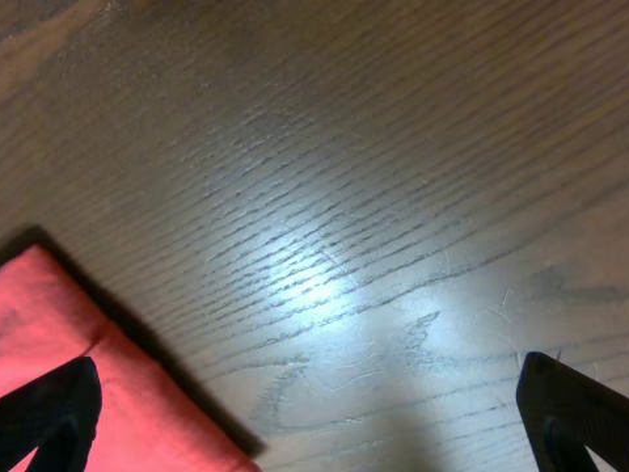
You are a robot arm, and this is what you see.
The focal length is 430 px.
Relative to my fingers, the cloth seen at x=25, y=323 is on my left.
The along-axis distance from the fingertips to the cloth works out to 4.0 inches.
